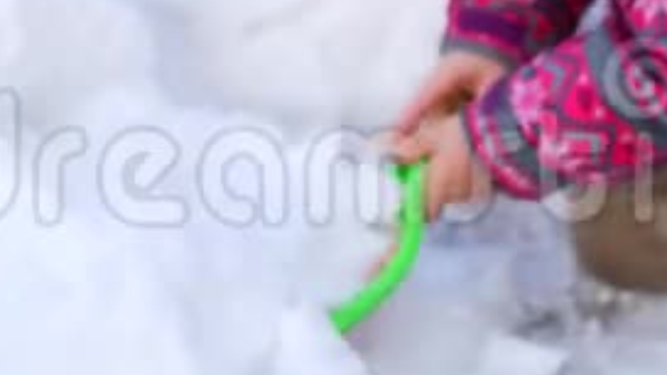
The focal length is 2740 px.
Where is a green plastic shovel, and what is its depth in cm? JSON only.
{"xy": [396, 258], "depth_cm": 170.1}
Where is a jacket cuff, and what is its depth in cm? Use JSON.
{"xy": [503, 145], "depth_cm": 166.4}
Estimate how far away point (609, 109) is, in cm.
163.3
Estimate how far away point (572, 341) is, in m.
1.754
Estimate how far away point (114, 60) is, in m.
1.797
